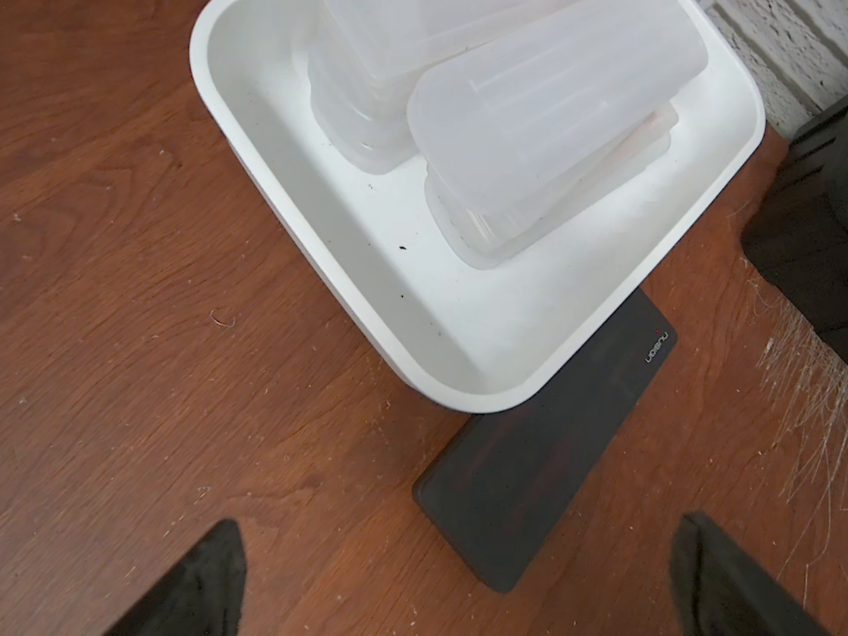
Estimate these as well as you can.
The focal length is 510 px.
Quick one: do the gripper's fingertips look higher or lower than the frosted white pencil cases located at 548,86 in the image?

The gripper's fingertips are lower in the image.

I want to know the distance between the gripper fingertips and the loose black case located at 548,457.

The loose black case located at 548,457 is 208 millimeters away.

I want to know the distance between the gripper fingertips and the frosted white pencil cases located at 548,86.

The frosted white pencil cases located at 548,86 is 240 millimeters away.

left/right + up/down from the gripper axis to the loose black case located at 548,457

Aligning the claw with the loose black case located at 548,457 in the gripper's own frame takes 46 millimeters right and 137 millimeters down.

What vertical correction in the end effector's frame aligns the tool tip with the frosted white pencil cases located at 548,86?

The gripper's vertical error to the frosted white pencil cases located at 548,86, expressed in its own frame, is 40 millimeters up.

